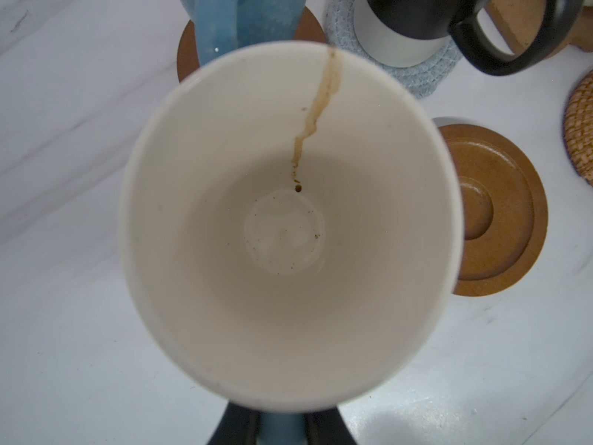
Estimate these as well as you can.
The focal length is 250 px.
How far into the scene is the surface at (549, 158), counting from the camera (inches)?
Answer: 7.6
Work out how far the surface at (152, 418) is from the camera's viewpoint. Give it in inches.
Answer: 6.3
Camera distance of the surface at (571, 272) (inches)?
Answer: 7.4
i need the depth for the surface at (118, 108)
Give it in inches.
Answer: 6.9
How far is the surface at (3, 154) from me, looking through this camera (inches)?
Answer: 6.6
